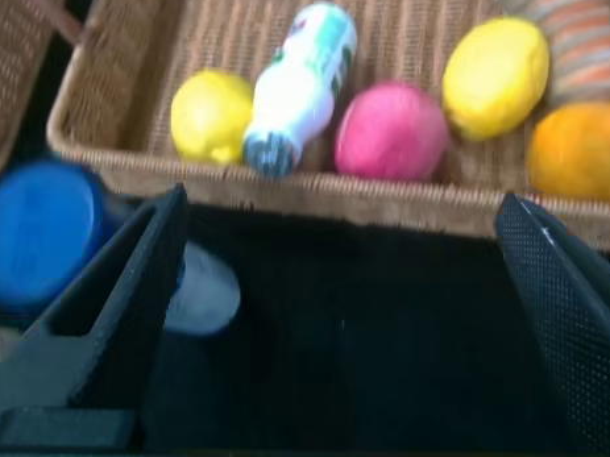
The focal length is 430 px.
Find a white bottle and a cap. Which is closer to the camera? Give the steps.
White bottle: pixel (301, 83), depth ≈ 25.3 cm
Cap: pixel (42, 228), depth ≈ 16.2 cm
Comparison: 16.2 < 25.3
Closer: cap
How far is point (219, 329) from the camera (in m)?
0.297
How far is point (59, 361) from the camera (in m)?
0.074
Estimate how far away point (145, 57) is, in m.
0.364
